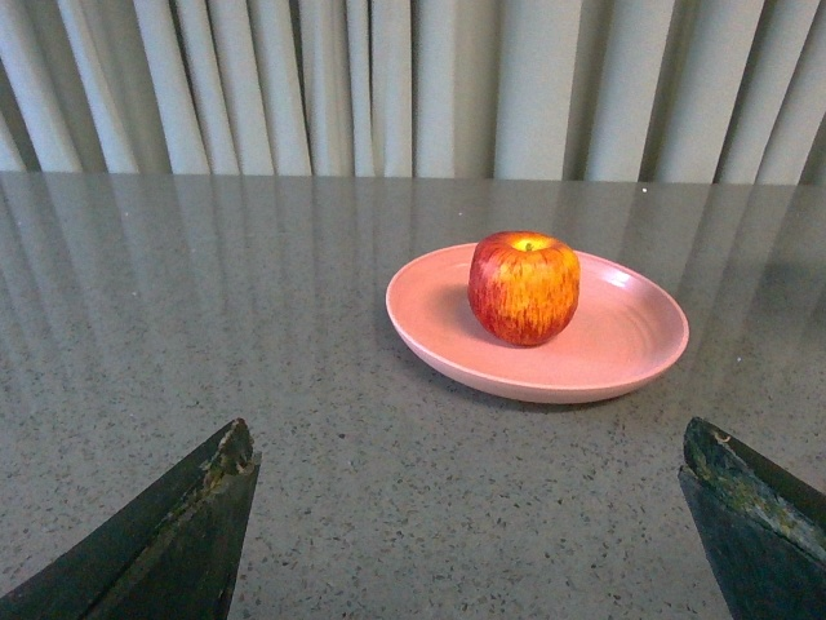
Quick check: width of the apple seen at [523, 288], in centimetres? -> 6.6
